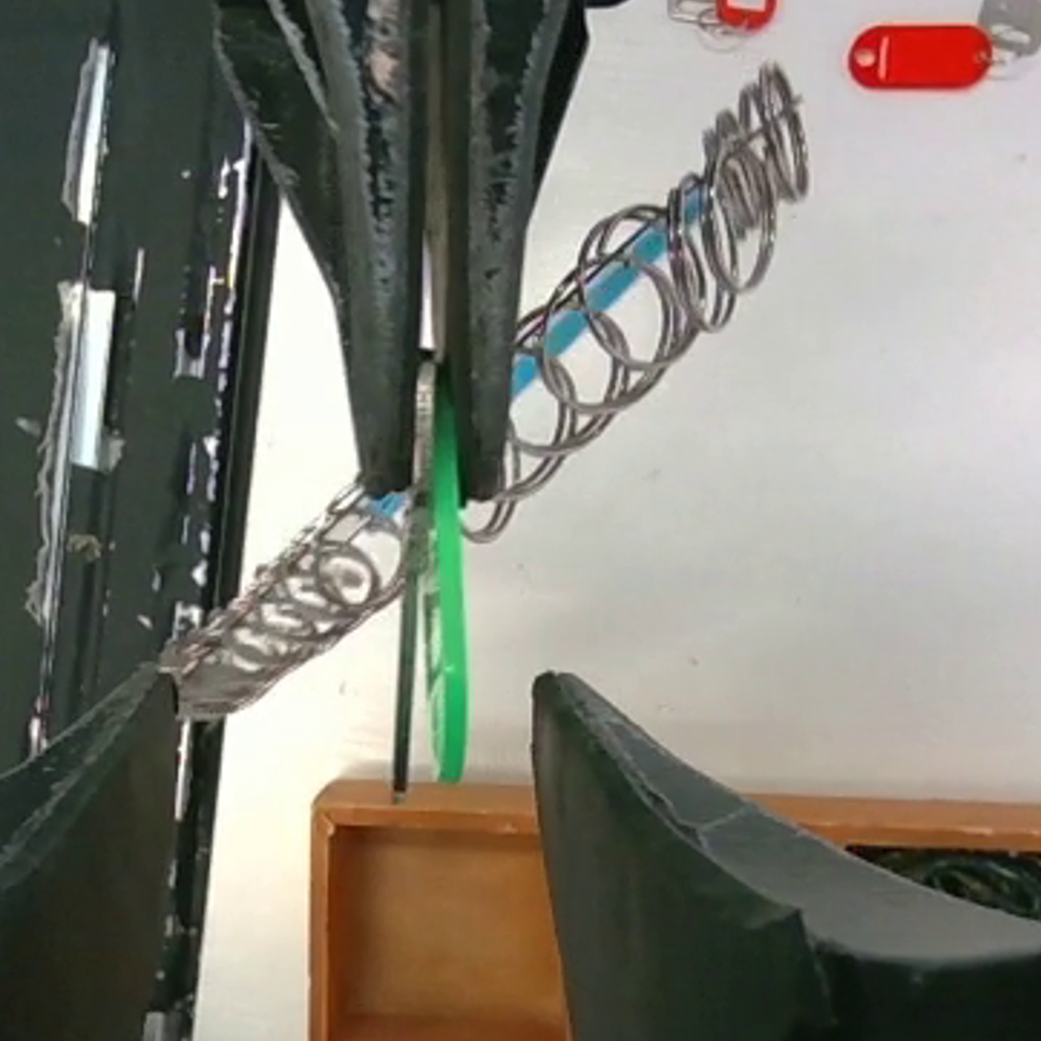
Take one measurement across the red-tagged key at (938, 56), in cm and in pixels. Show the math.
Real span ≈ 4.8 cm
Endpoints: (849, 56), (990, 56)
Span in pixels = 990 - 849 = 141 px
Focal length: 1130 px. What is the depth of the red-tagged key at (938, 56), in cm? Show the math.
Distance = focal length * real span / span in pixels = 1130 * 4.8 / 141 = 38.5 cm
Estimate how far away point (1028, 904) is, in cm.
32.7
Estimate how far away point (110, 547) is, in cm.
43.8
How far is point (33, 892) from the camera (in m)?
0.081
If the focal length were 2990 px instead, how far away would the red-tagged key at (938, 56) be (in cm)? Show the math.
Distance = focal length * real span / span in pixels = 2990 * 4.8 / 141 = 101.8 cm
